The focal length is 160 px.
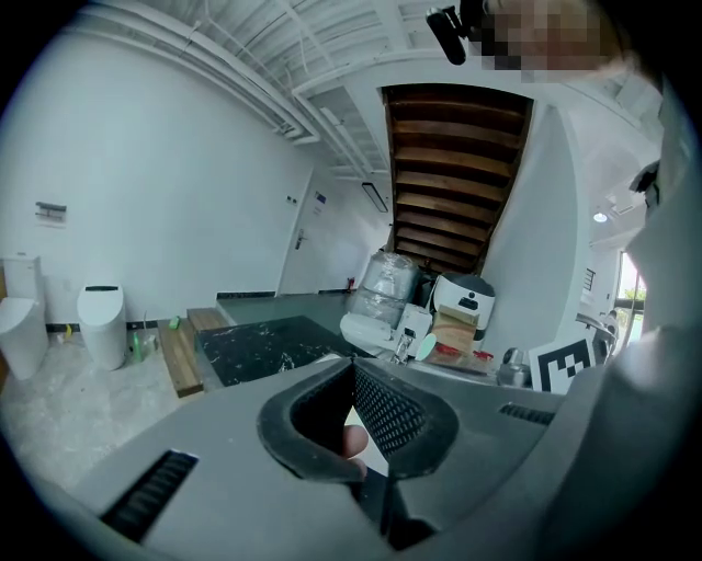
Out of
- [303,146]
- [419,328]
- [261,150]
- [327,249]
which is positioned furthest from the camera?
[327,249]

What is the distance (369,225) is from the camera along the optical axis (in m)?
4.71

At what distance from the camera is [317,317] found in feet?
8.02

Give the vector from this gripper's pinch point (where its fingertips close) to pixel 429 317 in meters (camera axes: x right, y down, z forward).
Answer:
(0.568, 0.227, 1.033)

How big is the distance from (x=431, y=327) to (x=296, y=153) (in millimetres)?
2802

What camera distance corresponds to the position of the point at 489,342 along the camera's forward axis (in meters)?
1.20

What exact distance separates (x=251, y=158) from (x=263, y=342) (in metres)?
2.19

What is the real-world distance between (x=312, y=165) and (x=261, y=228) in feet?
4.41

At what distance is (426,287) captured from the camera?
2.25 metres

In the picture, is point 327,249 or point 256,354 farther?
point 327,249

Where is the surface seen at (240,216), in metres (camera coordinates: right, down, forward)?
(-1.363, -0.779, 1.745)

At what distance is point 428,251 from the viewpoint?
2499 mm

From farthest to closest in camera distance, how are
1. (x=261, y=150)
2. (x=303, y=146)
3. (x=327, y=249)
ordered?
(x=327, y=249), (x=303, y=146), (x=261, y=150)

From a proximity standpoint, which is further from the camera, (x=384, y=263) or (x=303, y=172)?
(x=303, y=172)

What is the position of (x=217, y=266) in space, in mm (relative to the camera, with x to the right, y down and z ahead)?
(-1618, -153, 1682)

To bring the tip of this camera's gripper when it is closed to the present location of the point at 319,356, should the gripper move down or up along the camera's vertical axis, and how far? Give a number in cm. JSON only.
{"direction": "down", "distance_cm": 21.5}

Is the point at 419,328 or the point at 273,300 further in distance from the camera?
the point at 273,300

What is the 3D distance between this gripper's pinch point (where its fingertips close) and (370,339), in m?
1.25

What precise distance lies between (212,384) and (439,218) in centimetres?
257.1

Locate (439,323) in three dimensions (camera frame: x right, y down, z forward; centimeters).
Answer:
(67.3, 34.2, 116.3)

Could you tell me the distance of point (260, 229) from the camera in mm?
2047

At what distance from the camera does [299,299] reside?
2.94 meters

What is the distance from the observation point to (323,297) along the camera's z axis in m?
3.53

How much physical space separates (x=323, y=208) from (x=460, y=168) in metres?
2.32

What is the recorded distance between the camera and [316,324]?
0.78 metres

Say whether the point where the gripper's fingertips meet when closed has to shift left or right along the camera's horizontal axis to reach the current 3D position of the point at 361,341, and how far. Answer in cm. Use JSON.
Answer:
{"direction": "right", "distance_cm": 7.2}

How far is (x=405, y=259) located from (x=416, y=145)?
128.7 cm
